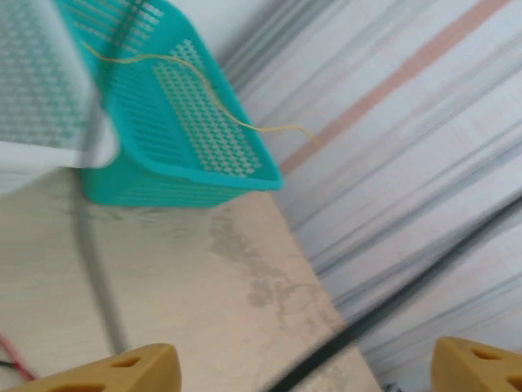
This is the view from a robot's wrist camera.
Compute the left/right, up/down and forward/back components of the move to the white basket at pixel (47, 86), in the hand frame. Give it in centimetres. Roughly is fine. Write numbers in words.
left twenty-one centimetres, then up four centimetres, then forward twenty-five centimetres
